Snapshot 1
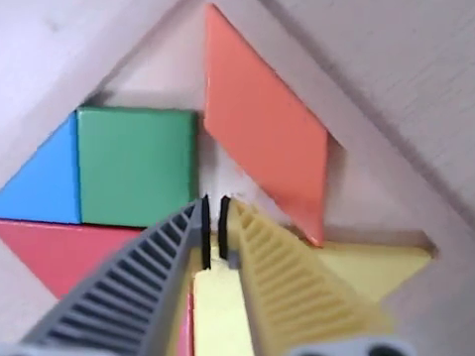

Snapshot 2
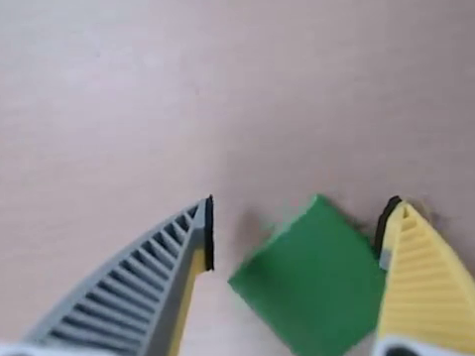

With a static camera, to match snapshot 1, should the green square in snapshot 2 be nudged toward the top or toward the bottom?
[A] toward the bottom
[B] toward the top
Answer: [B]
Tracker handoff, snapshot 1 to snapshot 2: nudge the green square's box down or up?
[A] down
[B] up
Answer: [A]
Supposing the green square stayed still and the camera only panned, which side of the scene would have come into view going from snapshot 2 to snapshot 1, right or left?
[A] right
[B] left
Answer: [A]
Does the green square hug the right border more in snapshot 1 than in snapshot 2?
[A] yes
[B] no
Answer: [B]
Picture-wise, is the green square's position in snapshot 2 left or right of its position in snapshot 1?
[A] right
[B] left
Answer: [A]
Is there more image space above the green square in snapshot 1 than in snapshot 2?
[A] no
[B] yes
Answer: [A]
